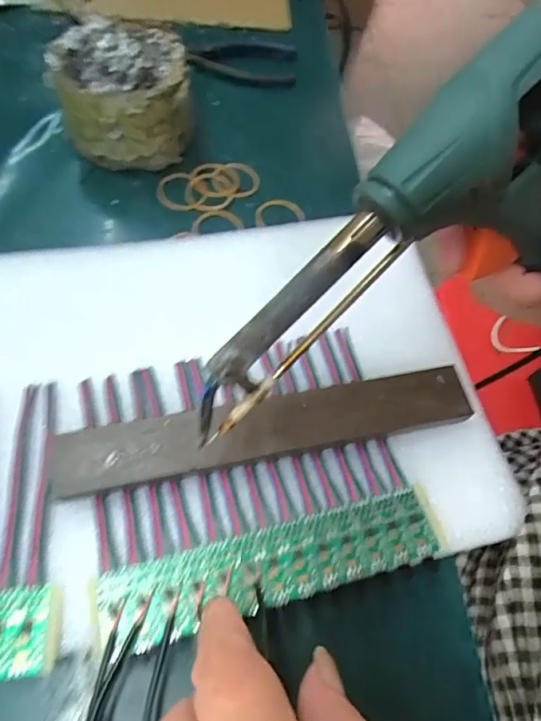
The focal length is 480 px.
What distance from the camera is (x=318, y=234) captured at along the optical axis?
0.311 metres

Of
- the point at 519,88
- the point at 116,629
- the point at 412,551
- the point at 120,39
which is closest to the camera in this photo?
the point at 519,88

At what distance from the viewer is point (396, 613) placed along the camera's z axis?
0.755ft

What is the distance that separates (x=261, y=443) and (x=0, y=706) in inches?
6.09

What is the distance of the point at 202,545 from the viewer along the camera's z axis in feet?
0.733

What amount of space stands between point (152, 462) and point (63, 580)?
0.062 meters

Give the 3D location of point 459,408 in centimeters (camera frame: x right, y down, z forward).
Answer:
(9.9, 2.5, 25.4)

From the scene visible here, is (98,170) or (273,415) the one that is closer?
(273,415)

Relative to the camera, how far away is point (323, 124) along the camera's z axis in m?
0.411

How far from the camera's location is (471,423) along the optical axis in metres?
0.262

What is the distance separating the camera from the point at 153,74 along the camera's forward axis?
31.8 cm

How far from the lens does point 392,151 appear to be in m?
0.174

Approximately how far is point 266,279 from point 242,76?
0.645ft

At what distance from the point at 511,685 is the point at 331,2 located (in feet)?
2.323

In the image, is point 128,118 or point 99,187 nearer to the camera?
point 128,118

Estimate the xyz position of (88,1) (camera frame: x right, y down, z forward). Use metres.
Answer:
(-0.158, -0.313, 0.420)

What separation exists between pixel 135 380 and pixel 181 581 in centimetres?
10.2

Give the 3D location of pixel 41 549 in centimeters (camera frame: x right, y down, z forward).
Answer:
(-10.3, 8.5, 21.6)

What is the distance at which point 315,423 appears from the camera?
0.779 feet

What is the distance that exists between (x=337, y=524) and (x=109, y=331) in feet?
0.565

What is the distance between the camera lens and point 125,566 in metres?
0.216

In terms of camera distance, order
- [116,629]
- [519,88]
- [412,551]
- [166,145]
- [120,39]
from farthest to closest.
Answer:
[166,145]
[120,39]
[412,551]
[116,629]
[519,88]

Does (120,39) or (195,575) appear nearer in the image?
(195,575)
